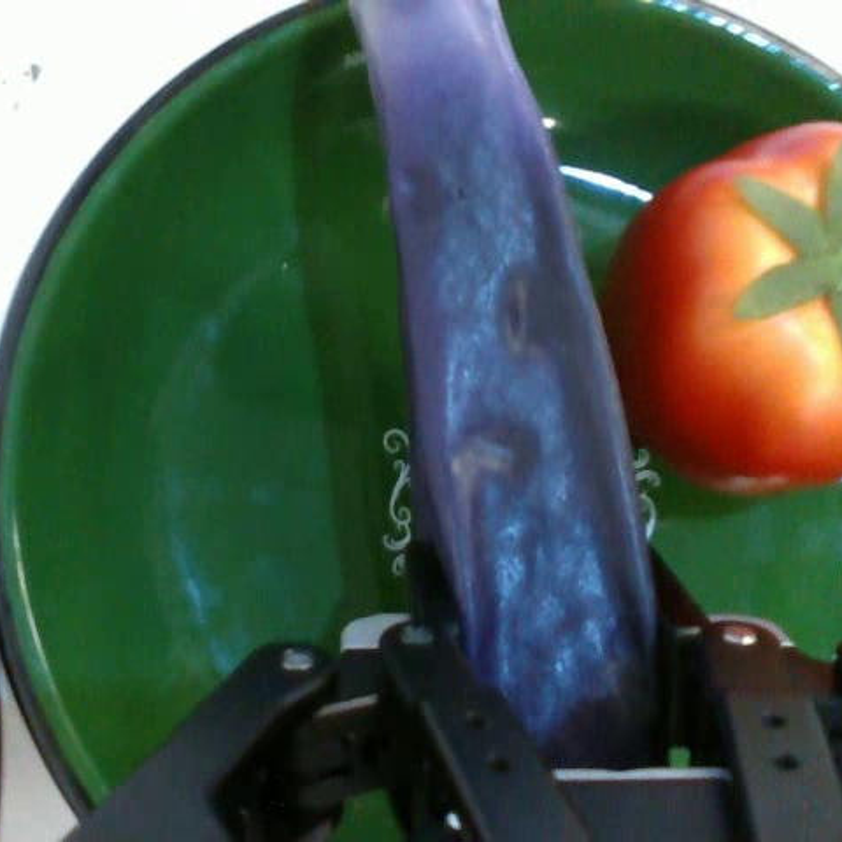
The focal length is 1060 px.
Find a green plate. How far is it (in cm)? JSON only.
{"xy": [190, 474], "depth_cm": 23.3}
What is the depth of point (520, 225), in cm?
17.3
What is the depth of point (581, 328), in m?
0.17
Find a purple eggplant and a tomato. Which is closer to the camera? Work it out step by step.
Purple eggplant: pixel (521, 456), depth ≈ 16.4 cm
Tomato: pixel (751, 299), depth ≈ 19.1 cm
Comparison: 16.4 < 19.1
Closer to the camera: purple eggplant
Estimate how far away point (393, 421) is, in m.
0.24
